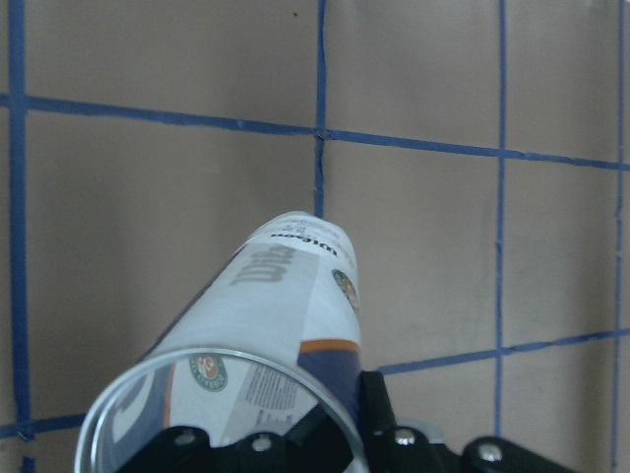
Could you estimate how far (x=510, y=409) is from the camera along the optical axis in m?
0.567

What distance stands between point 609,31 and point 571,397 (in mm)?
507

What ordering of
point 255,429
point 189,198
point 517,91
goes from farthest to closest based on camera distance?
1. point 517,91
2. point 189,198
3. point 255,429

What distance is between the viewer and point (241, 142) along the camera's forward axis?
0.403m

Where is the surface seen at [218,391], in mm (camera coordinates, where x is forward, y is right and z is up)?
(186, -41, -64)

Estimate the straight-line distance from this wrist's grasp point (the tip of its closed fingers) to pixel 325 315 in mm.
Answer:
32

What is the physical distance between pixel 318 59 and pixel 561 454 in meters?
0.596

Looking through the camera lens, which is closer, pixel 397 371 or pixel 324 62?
pixel 324 62

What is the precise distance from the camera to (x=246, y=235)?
0.408 m

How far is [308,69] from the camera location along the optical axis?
0.428m

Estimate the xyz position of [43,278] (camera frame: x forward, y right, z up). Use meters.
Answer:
(0.340, -0.206, -0.032)

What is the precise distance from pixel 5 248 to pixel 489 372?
51.0 centimetres

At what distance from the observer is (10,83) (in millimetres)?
325

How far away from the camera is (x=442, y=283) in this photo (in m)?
0.510

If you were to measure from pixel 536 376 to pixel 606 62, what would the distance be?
17.25 inches

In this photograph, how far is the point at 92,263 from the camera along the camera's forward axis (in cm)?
35.4

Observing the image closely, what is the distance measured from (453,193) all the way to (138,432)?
1.395ft

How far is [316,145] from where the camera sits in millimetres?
435

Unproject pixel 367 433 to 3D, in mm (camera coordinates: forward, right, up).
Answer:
(123, 13, -53)

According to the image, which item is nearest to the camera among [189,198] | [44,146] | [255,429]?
[255,429]

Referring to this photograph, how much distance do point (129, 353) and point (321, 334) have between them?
269 millimetres

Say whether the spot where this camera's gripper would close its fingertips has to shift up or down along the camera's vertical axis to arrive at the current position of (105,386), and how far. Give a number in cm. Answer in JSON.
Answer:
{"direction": "down", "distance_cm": 6.2}

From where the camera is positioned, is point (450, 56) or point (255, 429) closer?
point (255, 429)

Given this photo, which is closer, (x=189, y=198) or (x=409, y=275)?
(x=189, y=198)

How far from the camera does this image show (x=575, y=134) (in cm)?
60.1

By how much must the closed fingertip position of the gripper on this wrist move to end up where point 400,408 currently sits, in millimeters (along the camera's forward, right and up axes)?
(331, 75, -128)

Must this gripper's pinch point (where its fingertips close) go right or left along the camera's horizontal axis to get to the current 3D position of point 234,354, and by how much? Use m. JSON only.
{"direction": "left", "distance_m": 0.038}
